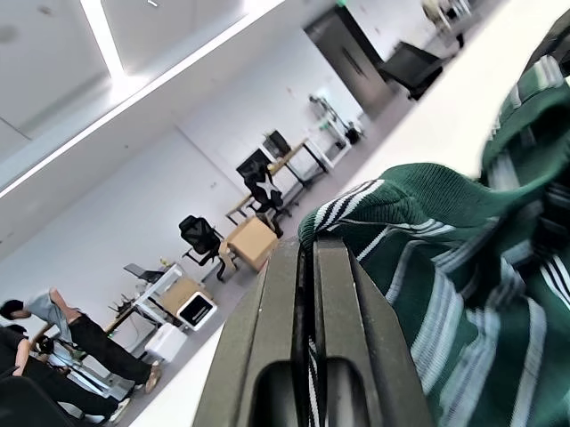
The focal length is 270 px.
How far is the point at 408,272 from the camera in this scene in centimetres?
11.3

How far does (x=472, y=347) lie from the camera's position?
130mm

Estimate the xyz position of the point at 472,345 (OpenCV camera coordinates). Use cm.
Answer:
(8.6, 5.7, 13.0)

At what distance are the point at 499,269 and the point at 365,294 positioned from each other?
0.13 metres

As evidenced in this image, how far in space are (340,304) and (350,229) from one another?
1.39 inches

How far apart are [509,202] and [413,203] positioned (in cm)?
7.8

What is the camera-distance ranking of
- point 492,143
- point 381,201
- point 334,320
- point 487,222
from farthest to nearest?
1. point 492,143
2. point 487,222
3. point 381,201
4. point 334,320

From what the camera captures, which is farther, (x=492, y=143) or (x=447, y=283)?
(x=492, y=143)

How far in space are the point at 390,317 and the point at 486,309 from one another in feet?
0.36

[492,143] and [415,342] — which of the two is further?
[492,143]

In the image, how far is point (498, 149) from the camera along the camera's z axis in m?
0.18

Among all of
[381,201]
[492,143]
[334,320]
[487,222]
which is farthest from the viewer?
[492,143]

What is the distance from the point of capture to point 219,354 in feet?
0.19

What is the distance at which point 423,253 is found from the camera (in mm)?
113

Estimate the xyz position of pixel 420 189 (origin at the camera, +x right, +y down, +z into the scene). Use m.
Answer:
(0.049, -0.015, 0.105)

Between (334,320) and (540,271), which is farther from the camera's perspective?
(540,271)

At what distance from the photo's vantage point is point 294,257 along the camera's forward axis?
77mm

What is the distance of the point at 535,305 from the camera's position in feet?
0.46

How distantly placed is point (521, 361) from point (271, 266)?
0.467 ft

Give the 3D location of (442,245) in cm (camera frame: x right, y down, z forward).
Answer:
(6.4, 0.7, 11.7)

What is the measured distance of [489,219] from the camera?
134 millimetres

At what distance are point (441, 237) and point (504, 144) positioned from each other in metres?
0.11

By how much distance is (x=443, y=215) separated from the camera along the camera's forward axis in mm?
112
